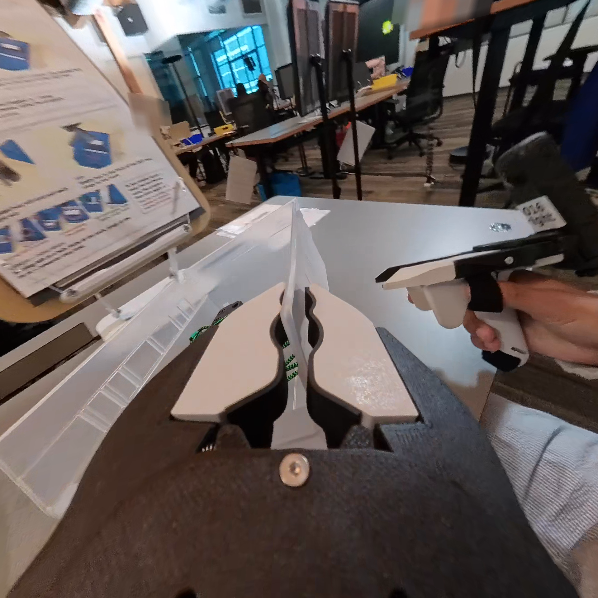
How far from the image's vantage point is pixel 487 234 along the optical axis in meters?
0.47

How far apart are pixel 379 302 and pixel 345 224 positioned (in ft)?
0.97

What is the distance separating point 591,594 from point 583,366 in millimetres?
168

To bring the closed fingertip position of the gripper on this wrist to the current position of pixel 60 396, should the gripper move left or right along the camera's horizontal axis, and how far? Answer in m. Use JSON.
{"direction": "left", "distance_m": 0.184}

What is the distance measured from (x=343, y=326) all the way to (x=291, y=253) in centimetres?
8.0

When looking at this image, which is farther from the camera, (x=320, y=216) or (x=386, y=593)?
(x=320, y=216)

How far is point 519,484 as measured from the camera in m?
0.27

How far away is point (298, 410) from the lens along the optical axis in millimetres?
294

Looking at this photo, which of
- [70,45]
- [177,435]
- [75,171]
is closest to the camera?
[177,435]

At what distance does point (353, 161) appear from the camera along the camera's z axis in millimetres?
3036

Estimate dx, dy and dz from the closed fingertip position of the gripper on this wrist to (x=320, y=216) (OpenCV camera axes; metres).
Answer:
(0.061, -0.220, 0.551)

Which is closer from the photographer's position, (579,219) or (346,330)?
(346,330)

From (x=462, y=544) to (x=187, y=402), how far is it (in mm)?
64

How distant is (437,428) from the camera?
6.2cm

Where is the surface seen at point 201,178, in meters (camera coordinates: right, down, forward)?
(-1.908, -2.358, 4.902)

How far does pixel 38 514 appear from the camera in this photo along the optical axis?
10.71 inches

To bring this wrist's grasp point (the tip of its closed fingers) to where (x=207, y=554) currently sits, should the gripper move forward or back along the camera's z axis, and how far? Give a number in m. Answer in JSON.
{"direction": "back", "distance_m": 0.105}

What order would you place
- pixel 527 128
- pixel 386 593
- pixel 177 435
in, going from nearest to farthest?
pixel 386 593 → pixel 177 435 → pixel 527 128

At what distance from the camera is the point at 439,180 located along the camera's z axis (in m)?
2.48

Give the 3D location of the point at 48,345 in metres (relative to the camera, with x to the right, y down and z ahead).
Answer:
(-0.515, 0.096, 0.516)

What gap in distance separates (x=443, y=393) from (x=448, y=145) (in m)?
4.15

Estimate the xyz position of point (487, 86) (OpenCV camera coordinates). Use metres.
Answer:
(0.919, -1.039, 1.224)

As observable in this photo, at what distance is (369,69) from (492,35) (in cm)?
336.7

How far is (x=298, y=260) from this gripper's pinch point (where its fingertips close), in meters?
0.02

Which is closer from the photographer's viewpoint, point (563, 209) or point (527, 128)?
point (563, 209)

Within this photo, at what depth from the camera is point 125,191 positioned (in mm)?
398

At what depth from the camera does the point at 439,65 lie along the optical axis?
8.661 feet
